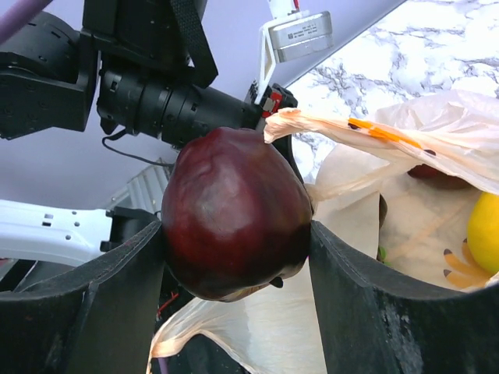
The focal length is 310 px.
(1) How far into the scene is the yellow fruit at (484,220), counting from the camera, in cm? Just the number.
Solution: 29.4
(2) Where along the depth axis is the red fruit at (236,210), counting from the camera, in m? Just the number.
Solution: 0.116
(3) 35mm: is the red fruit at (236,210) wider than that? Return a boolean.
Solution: True
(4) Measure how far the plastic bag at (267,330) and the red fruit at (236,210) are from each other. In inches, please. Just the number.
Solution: 8.4
